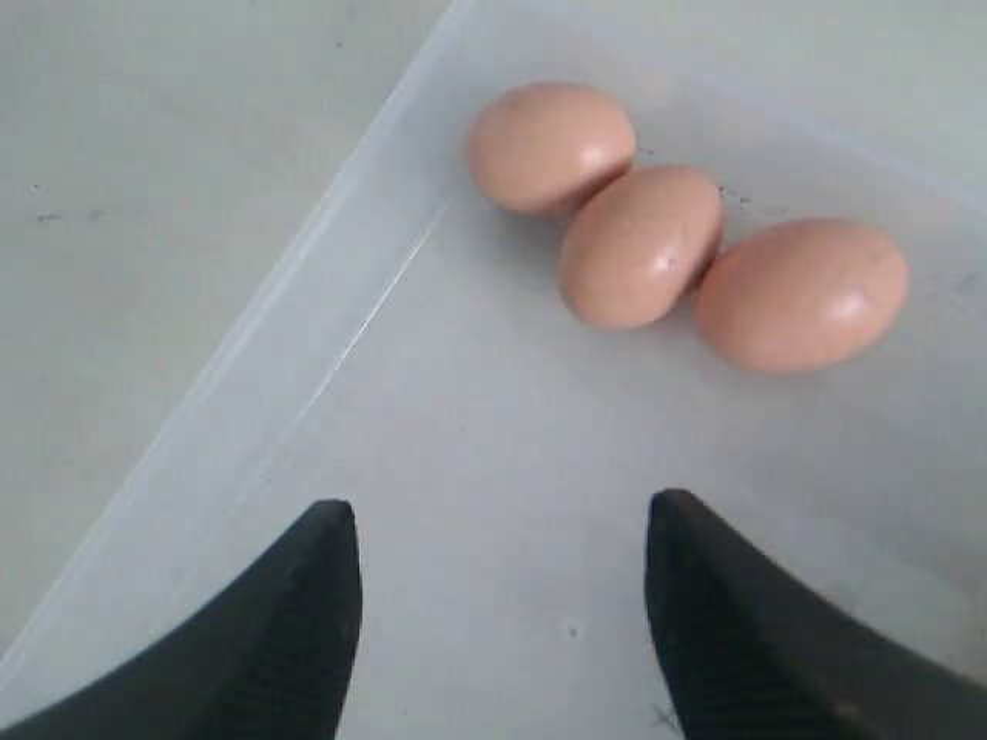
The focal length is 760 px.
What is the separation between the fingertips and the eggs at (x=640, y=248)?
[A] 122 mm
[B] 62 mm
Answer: [A] 122 mm
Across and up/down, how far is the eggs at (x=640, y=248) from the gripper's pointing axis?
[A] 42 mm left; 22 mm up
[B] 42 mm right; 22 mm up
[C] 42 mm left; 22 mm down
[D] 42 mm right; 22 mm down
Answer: [B] 42 mm right; 22 mm up
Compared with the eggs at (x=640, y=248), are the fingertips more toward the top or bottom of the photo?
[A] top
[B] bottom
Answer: [B] bottom
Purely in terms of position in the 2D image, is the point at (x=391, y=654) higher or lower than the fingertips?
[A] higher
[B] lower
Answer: [B] lower
